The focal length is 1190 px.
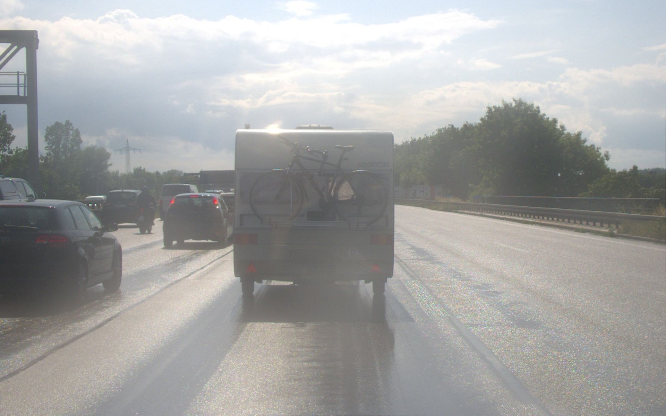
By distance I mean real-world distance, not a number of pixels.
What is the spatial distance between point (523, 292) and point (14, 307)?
7.33m

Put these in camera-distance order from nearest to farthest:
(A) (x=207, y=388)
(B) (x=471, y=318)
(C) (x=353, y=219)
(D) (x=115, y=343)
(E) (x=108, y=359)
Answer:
(A) (x=207, y=388) → (E) (x=108, y=359) → (D) (x=115, y=343) → (B) (x=471, y=318) → (C) (x=353, y=219)

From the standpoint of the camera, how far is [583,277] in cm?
2059

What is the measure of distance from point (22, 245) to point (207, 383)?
6.10 meters

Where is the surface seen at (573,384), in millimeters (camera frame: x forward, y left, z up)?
(9293, -1900, -1403)

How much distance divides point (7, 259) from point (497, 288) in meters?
7.72

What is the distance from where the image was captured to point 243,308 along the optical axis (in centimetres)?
1557

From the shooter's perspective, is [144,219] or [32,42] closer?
[144,219]

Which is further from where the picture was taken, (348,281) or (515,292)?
(515,292)

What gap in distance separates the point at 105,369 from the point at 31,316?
4728 millimetres

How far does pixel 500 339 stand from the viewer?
12.2 metres

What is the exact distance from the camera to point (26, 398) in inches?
339

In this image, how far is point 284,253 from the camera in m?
15.5

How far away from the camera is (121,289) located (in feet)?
58.2

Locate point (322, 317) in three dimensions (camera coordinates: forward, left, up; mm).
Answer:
(14581, 103, -1389)

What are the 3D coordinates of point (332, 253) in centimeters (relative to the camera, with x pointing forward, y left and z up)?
(1552, -2, -65)

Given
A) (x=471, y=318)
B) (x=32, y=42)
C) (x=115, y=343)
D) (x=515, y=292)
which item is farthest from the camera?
(x=32, y=42)

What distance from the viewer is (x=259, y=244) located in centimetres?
1541

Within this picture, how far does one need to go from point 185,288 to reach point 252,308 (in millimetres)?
3046

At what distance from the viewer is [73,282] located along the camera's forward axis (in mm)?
15054

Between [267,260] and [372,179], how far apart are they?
1.74 metres

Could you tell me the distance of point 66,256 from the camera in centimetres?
1479
